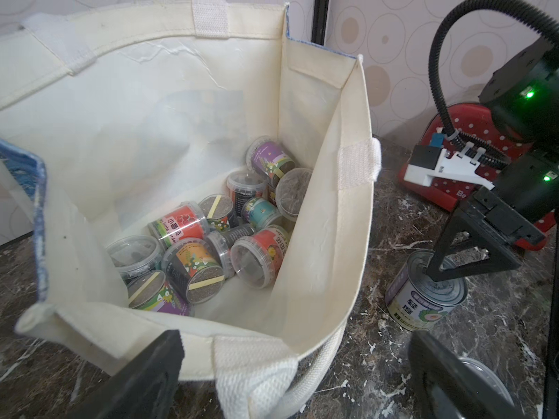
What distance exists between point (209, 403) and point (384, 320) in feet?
0.806

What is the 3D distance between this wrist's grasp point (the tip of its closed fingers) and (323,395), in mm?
242

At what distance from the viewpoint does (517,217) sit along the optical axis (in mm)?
202

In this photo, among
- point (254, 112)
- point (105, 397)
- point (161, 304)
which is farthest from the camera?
point (254, 112)

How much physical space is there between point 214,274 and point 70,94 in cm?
22.2

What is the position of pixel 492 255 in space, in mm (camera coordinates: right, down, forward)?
(202, 41, 208)

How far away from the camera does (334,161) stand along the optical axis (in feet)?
0.673

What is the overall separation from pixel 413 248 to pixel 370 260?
3.56 inches

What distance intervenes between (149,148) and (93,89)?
0.085m

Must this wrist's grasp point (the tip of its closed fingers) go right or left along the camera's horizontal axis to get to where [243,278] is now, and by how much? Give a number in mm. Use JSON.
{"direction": "left", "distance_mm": 55}

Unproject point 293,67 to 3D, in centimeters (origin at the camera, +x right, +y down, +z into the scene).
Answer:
(1.7, -14.8, 26.1)

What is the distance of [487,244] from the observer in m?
0.209

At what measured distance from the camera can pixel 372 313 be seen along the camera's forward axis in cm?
33.7

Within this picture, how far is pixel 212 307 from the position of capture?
0.323 metres

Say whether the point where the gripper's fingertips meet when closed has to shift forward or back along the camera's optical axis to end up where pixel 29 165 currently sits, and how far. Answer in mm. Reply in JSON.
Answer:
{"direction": "forward", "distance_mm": 27}

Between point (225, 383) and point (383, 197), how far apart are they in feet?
1.587

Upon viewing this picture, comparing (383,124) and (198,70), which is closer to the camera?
(198,70)

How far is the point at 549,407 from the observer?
10.24 inches

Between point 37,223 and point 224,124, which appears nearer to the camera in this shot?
point 37,223

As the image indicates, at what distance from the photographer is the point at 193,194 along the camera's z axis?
16.14 inches

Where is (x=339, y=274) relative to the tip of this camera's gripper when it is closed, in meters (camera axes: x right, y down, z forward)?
(0.033, -0.010, 0.058)

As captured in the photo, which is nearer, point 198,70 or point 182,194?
point 198,70

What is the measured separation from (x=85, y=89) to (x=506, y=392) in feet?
1.799

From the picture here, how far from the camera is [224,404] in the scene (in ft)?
0.329

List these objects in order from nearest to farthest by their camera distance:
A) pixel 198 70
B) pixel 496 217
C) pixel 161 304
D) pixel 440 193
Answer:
pixel 496 217 < pixel 161 304 < pixel 198 70 < pixel 440 193

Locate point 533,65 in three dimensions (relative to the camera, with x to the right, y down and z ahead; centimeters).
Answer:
(21.0, -11.1, 17.8)

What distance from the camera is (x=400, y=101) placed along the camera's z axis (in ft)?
2.122
